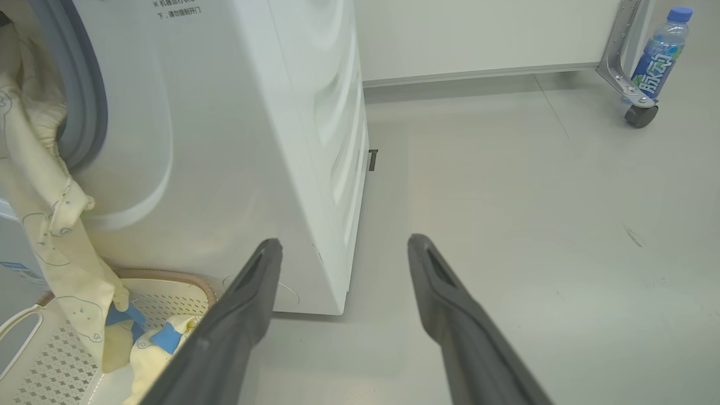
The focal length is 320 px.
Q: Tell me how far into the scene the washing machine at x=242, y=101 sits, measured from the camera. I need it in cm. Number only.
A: 21.4
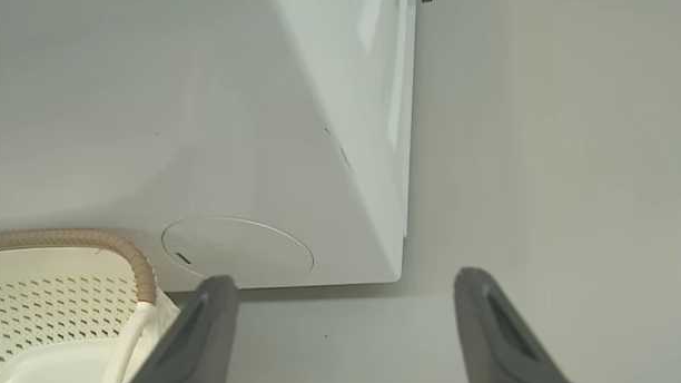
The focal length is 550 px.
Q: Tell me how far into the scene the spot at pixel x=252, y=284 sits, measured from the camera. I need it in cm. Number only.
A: 43.1
